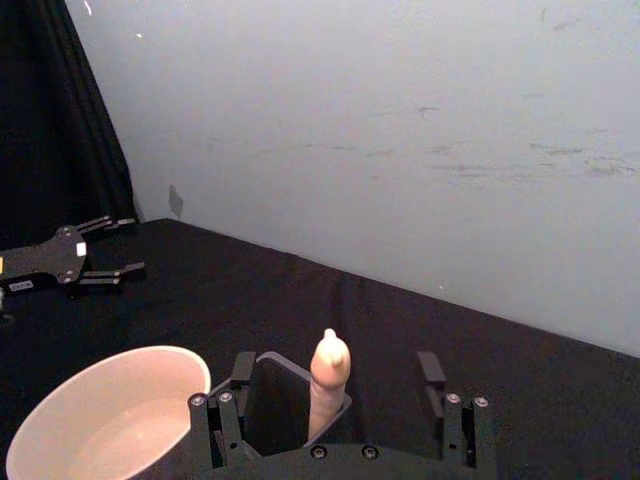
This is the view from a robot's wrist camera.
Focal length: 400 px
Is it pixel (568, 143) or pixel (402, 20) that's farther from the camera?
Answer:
pixel (402, 20)
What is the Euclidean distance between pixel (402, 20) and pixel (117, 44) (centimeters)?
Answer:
63.8 cm
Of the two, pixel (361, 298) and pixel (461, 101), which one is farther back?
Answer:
pixel (361, 298)
